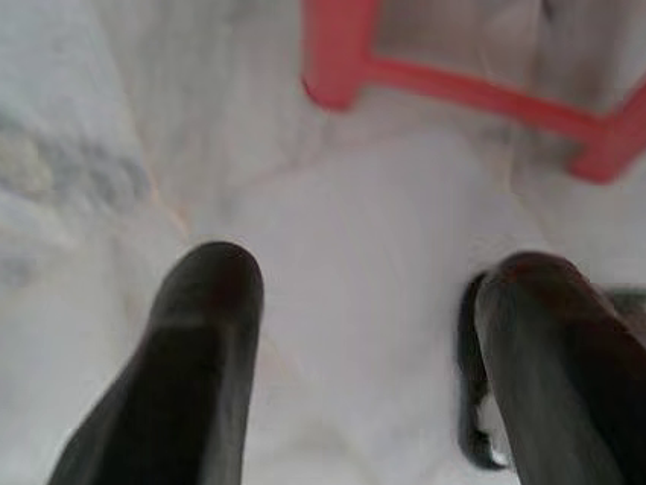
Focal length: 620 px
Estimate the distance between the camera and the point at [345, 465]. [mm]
603 mm
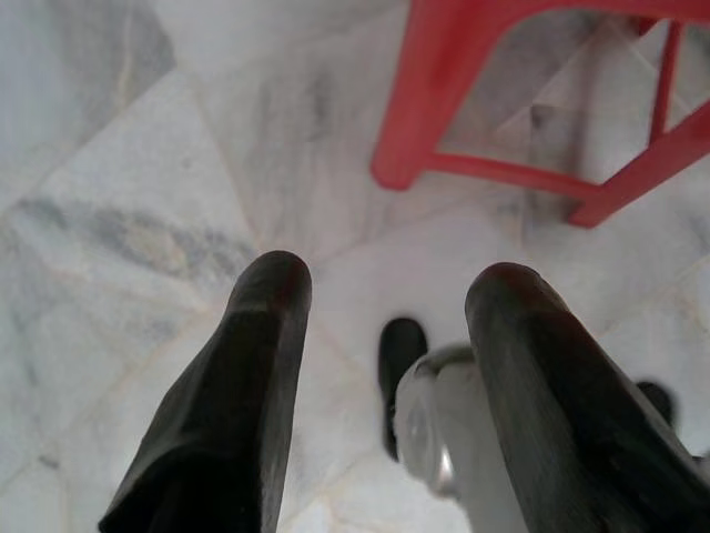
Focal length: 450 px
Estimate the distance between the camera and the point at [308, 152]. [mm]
645 mm
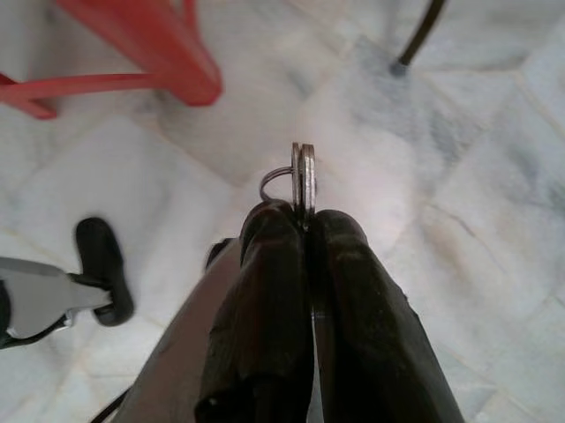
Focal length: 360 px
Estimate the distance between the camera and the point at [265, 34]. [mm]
580 mm
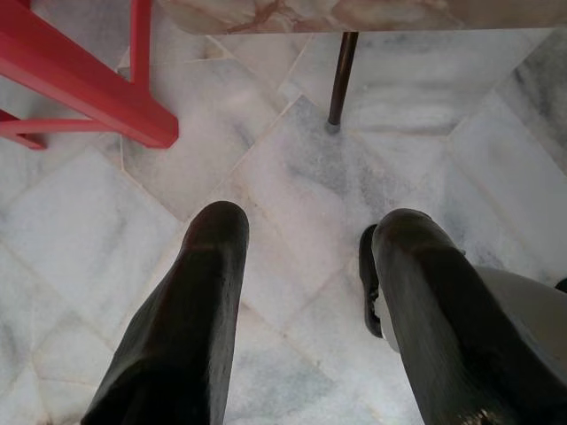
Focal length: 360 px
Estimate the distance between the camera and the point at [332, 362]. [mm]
631 mm
